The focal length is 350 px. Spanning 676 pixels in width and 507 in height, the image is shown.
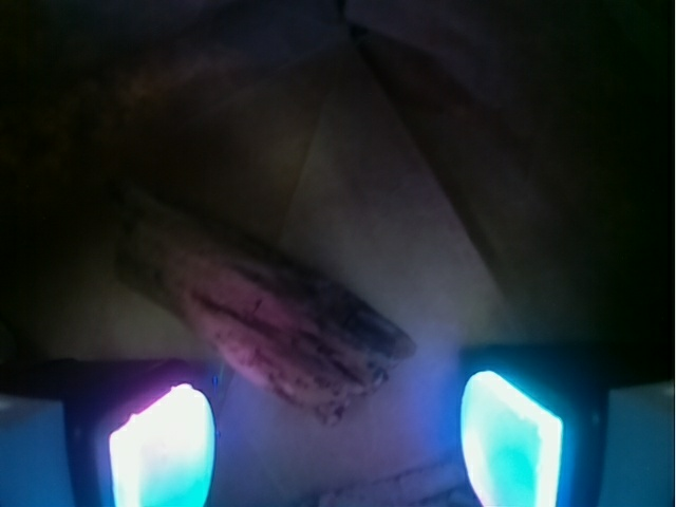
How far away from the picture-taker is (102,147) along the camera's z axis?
9.5cm

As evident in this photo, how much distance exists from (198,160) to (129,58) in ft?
0.120

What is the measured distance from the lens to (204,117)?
97 millimetres

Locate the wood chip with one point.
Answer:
(278, 326)

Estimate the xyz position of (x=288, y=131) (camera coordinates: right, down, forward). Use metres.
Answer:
(-0.009, -0.035, 0.097)

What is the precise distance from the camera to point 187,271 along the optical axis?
0.090 meters

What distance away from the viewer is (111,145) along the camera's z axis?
0.096m

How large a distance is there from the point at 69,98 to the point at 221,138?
47 millimetres

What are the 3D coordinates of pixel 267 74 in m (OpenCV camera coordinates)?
(-0.015, -0.052, 0.097)

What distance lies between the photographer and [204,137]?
0.317 ft

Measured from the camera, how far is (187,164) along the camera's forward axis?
0.096 meters

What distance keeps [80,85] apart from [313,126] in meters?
0.069

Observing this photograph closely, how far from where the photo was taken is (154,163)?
0.314ft

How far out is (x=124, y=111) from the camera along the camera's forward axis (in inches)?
3.76

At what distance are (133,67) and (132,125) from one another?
0.67 inches
